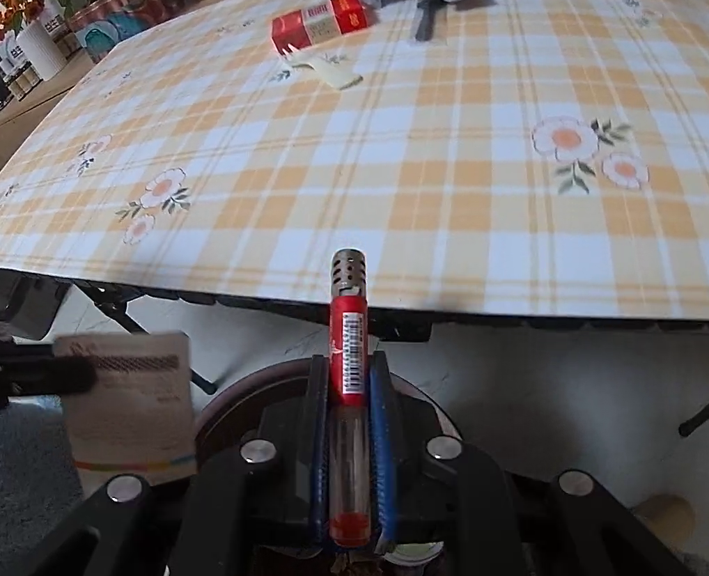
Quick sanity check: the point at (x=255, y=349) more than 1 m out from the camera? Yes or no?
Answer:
No.
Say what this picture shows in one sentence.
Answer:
The picture shows a gripper holding a red lighter upright beside a table with a checked, floral tablecloth.
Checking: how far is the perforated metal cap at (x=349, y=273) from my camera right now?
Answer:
Around 0.124 m.
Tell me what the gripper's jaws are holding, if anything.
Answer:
The jaws are holding a red lighter with a metal top.
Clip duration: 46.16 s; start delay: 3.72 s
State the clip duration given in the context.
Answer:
The clip duration is 46.16 s.
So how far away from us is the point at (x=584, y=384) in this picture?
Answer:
Around 0.585 m.
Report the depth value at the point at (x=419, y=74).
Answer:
Around 0.274 m.
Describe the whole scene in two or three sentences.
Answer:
A black gripper holds up a red lighter with a clear lower section and a perforated metal top in front of a table. The table is covered with a yellow, orange and white checked cloth with printed flowers, and a red box and a pale fork-like utensil lie near its far side. Below the table edge there is a pale floor, a round dark container and a card-like packet held at the left.
